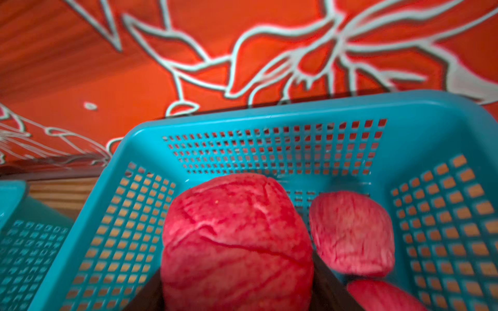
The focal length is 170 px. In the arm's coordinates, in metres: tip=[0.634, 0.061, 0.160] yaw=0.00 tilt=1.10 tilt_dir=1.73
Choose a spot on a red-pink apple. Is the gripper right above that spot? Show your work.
Red-pink apple: at (237, 242)
Spot straight below the gripper: (244, 250)
Offset right in the picture: about 0.009 m, ignoring height (the point only appears left of the landing spot because of the viewpoint)
Offset up in the picture: about -0.003 m
Picture right, in the arm's axes = (cos(yaw), sin(yaw)) = (cos(0.00), sin(0.00)) = (1.000, 0.000)
Picture up, in the arm's axes = (-sin(yaw), cos(yaw)) = (0.000, 1.000)
Move = offset right * picture right + offset up * picture up = 0.009 * (1.000, 0.000) + (-0.003) * (0.000, 1.000) = (0.009, -0.003) m
Goal = tip + move = (0.634, 0.061) + (0.009, -0.003) = (0.643, 0.058) m
Length of the move = sqrt(0.009^2 + (-0.003)^2) = 0.009 m
Lined up (within 0.02 m)? 0.009 < 0.02, so yes
